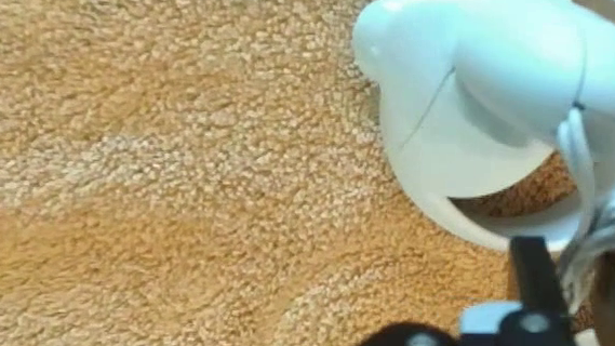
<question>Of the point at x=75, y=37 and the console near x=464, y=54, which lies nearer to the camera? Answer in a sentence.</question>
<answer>For the point at x=75, y=37 versus the console near x=464, y=54, closer to the camera is the console near x=464, y=54.</answer>
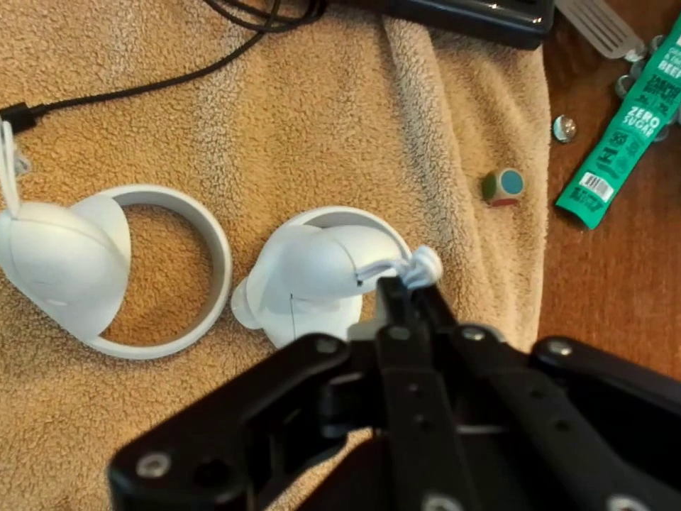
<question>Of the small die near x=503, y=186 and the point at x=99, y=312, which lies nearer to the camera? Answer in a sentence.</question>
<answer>For the small die near x=503, y=186 versus the point at x=99, y=312, closer to the camera is the point at x=99, y=312.</answer>
